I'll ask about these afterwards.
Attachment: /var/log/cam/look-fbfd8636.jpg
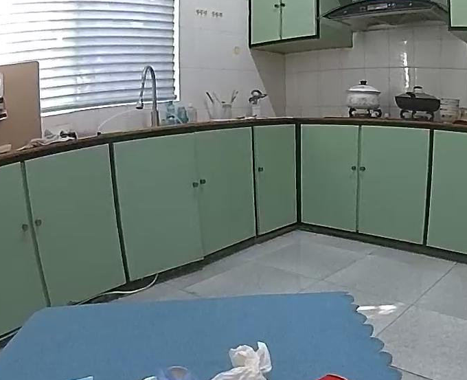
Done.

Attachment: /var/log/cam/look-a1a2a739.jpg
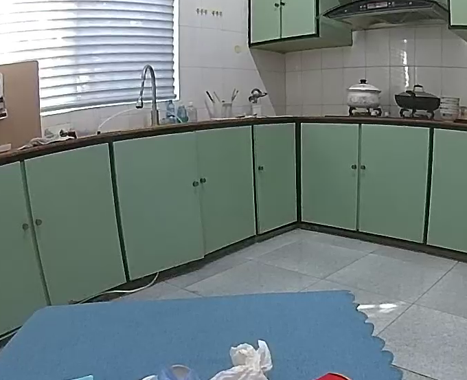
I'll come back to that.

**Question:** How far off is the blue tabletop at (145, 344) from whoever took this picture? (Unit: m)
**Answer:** 0.56

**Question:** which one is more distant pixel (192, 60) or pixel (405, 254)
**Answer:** pixel (192, 60)

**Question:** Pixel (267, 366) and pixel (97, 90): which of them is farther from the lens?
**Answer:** pixel (97, 90)

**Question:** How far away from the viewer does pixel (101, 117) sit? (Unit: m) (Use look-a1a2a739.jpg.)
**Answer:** 2.42

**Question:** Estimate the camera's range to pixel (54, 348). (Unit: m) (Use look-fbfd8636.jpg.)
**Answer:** 0.57

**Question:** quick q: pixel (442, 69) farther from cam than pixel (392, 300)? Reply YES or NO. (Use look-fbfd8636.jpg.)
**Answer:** YES

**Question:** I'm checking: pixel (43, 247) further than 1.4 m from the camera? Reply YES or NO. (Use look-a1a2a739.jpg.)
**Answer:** YES

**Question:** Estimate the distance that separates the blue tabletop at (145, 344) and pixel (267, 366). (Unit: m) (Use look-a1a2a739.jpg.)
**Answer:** 0.21

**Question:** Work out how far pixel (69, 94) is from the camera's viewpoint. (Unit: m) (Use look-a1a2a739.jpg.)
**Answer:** 2.29

